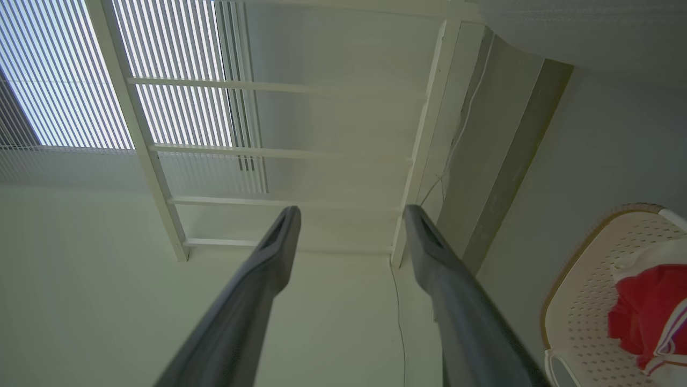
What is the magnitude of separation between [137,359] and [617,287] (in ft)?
4.527

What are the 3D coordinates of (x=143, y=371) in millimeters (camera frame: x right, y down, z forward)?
(-733, 652, 920)

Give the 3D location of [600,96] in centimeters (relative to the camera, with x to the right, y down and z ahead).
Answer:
(48.8, -18.3, 47.7)

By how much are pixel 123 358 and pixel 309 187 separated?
0.946 metres

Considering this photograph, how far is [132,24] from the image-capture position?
2.236 feet

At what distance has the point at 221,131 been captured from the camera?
88.4cm

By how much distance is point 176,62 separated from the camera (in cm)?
74.6

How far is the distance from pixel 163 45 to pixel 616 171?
109.6 centimetres

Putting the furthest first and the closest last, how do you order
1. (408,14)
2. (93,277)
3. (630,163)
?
(93,277)
(408,14)
(630,163)

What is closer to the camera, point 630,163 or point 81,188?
point 630,163

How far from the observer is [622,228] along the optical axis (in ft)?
1.068

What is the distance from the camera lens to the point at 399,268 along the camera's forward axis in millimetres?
1055

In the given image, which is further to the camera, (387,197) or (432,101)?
(387,197)

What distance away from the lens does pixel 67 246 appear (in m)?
1.057

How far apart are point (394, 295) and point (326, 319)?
0.282 m

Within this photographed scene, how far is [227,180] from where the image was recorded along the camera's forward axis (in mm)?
1042

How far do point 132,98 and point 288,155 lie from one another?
47.1 cm

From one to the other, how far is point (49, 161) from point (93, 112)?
400 mm

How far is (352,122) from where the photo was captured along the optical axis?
99.3cm

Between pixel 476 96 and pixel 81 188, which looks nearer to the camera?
pixel 476 96

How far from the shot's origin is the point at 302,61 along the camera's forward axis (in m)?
0.877

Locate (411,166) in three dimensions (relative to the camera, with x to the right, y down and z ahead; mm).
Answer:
(214, -81, 823)

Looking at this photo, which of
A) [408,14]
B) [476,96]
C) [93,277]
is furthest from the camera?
[93,277]
